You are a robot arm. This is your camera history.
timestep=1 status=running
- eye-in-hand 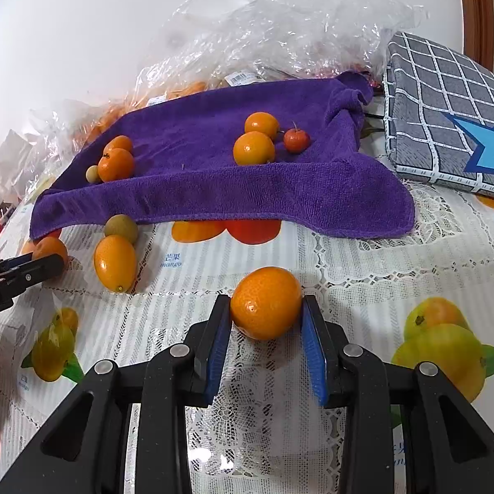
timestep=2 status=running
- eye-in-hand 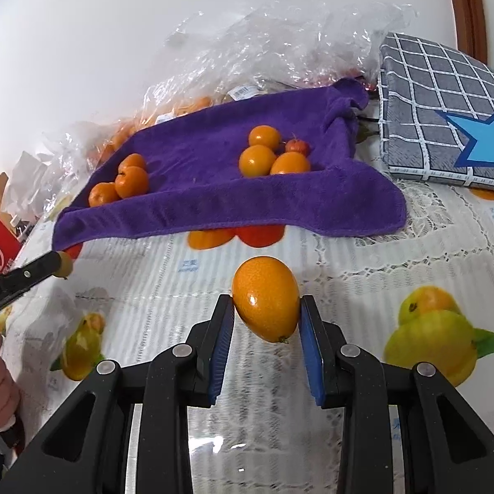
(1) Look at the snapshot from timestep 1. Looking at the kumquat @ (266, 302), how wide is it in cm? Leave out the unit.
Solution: 2.9
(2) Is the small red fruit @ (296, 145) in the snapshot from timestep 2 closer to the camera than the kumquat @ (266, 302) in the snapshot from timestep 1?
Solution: no
